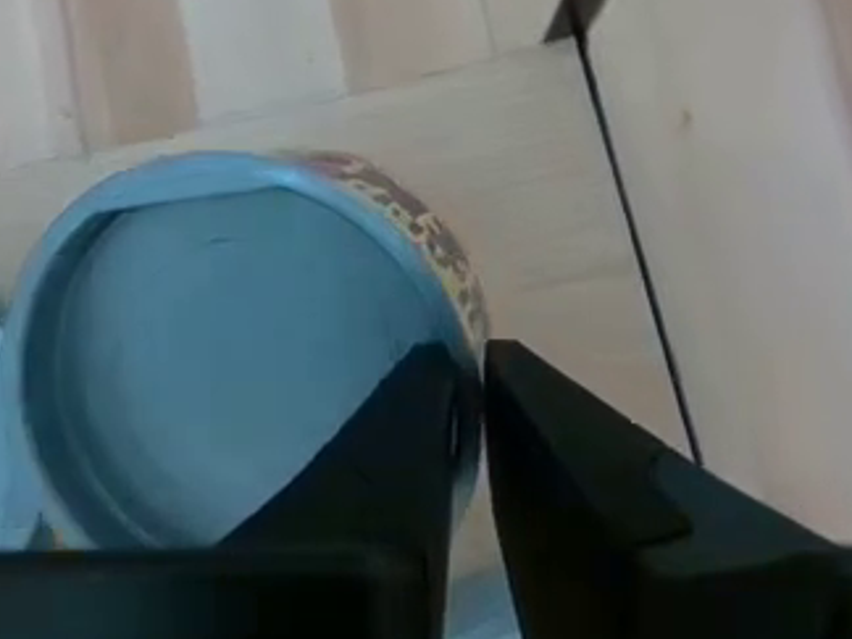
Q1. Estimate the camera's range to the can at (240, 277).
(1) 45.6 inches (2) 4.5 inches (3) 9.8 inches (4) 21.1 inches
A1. 2

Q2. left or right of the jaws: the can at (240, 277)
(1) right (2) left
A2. 2

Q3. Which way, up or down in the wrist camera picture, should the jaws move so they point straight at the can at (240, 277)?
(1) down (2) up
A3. 2

